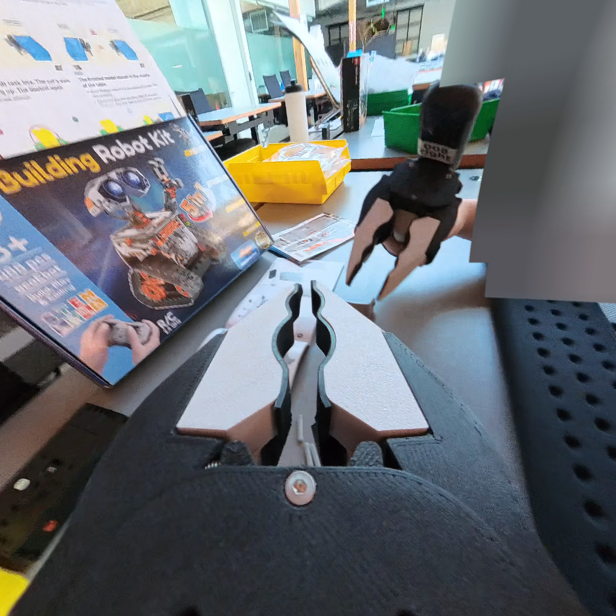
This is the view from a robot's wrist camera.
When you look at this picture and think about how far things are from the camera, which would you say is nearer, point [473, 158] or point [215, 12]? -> point [473, 158]
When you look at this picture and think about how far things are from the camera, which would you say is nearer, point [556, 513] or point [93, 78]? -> point [556, 513]
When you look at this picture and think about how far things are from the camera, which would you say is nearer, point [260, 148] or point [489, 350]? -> point [489, 350]
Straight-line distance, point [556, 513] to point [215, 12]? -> 7449 mm
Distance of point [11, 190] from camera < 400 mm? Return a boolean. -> true
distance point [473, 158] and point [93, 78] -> 879 mm
